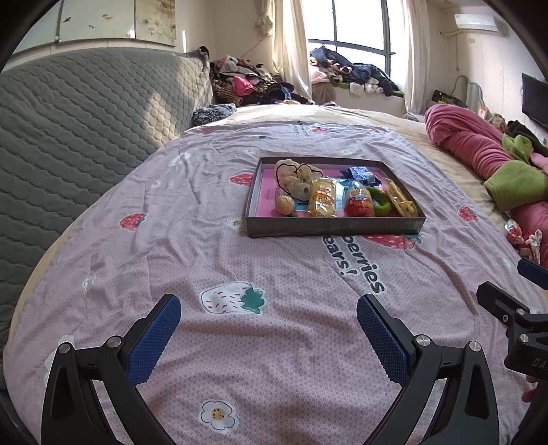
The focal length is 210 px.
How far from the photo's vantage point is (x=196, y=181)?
1.516ft

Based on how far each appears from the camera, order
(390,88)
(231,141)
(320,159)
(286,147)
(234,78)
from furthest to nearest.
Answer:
(390,88) → (234,78) → (231,141) → (286,147) → (320,159)

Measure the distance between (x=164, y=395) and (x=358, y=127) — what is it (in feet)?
3.384

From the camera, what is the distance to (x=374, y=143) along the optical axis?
615 mm

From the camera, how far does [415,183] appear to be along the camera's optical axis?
431 millimetres

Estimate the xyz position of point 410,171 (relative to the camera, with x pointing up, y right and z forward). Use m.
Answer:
(0.173, 0.383, 0.469)

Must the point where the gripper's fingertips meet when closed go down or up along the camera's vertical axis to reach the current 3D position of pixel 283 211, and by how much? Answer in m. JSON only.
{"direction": "up", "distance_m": 0.072}

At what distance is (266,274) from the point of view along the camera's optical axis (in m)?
0.262

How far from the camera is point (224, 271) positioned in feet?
0.873

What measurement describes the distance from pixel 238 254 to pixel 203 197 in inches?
7.07

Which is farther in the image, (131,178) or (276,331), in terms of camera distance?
(131,178)

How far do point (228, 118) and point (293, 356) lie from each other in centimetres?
131.2

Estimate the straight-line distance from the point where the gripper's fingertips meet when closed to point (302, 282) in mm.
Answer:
126

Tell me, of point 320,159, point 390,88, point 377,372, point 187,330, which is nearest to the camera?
point 377,372

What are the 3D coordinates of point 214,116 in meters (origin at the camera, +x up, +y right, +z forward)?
(0.707, -0.337, 1.093)

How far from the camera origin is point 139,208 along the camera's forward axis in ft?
1.261

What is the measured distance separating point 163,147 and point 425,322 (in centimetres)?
84.8

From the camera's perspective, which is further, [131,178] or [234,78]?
[234,78]

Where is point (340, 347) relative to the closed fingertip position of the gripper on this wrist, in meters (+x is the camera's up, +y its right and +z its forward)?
(-0.076, 0.068, 0.048)

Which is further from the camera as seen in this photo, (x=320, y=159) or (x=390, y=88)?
(x=390, y=88)

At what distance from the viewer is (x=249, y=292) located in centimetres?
23.9

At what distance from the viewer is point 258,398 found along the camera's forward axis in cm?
14.3

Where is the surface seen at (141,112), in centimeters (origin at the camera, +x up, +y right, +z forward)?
(51.3, -54.1, 65.6)

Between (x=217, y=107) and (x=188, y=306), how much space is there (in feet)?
4.524

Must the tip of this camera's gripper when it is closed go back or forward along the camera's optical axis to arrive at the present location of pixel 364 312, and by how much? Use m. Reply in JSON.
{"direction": "back", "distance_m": 0.027}

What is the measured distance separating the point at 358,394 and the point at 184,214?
0.375 meters

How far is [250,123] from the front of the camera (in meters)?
0.852
